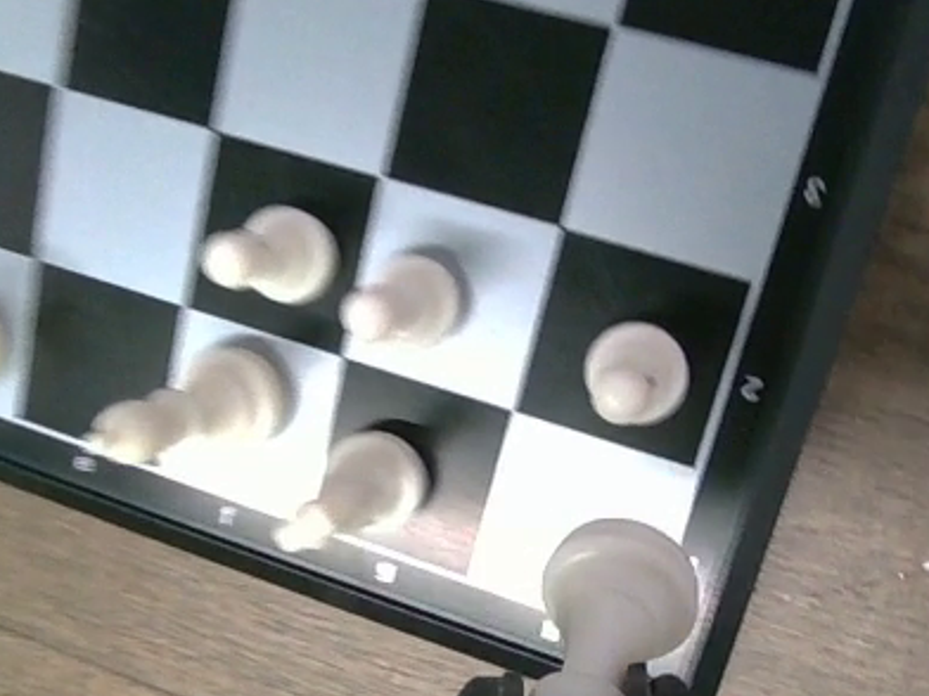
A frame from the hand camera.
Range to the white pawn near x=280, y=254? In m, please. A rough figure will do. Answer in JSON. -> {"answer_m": 0.15}
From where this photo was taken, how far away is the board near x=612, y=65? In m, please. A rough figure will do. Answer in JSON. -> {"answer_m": 0.14}
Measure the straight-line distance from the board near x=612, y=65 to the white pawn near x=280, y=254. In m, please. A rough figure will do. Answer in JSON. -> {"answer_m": 0.06}
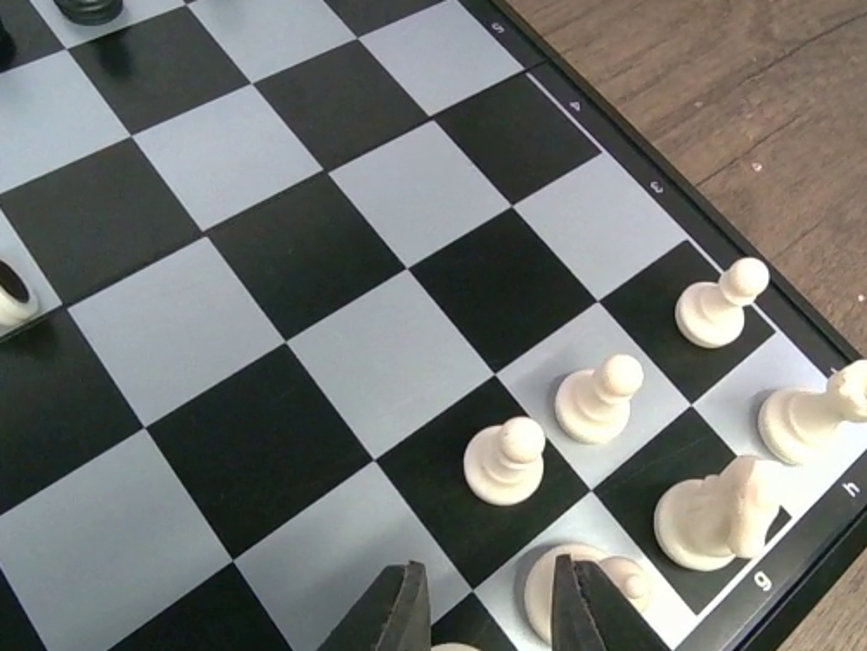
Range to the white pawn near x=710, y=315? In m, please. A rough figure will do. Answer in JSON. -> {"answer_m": 0.15}
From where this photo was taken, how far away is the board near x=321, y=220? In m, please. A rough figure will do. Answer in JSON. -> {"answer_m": 0.16}
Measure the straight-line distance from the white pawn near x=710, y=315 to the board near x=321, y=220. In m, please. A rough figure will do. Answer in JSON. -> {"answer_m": 0.09}
